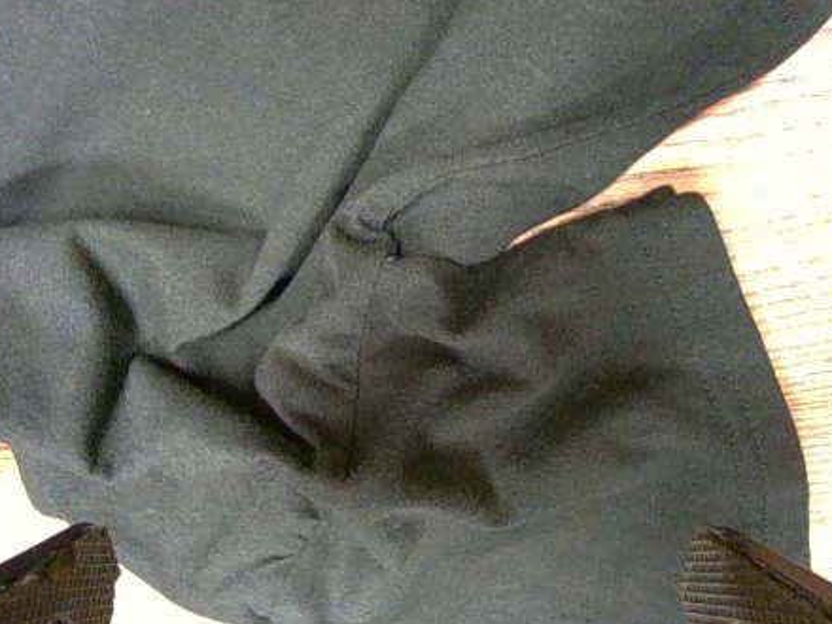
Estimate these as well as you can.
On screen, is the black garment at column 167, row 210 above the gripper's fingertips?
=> Yes.
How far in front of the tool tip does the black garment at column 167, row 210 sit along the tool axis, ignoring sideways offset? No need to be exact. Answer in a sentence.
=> The forward offset of the black garment at column 167, row 210 from the gripper's fingertips along the gripper's pointing direction is 12 cm.
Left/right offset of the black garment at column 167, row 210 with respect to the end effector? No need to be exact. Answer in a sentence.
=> Relative to the jaws, the side-to-side position of the black garment at column 167, row 210 is 8 cm to the left.
